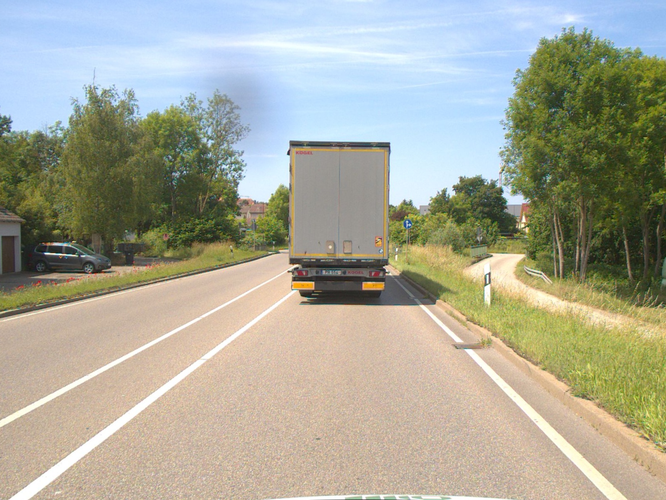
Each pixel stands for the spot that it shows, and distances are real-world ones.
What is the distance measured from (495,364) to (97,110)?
4747cm

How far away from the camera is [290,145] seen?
16550 mm

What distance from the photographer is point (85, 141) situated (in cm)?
4873

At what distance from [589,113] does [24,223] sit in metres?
33.6

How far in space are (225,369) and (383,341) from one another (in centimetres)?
324

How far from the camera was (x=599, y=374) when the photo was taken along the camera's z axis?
21.6 feet

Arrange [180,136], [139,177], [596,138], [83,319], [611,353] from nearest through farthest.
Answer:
1. [611,353]
2. [83,319]
3. [596,138]
4. [139,177]
5. [180,136]

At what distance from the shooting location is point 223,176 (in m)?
76.4

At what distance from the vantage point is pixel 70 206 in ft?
191

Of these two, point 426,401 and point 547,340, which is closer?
point 426,401

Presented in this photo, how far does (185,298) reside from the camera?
19.4m

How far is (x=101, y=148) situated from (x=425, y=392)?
1870 inches

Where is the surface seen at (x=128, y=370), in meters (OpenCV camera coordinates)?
(-2.49, 1.40, 8.34)

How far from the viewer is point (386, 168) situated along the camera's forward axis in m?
16.2

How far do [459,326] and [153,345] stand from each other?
227 inches

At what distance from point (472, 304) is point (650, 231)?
129ft

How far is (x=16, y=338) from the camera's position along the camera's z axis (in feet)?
36.4

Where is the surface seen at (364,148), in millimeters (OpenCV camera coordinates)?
(785, -2378, 16565)

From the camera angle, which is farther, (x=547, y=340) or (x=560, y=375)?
(x=547, y=340)

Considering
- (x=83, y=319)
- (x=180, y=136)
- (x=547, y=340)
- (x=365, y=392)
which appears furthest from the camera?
(x=180, y=136)

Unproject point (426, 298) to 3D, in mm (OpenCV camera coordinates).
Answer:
(2720, 1336, 19390)

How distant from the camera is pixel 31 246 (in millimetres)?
42921

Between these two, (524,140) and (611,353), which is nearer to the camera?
(611,353)
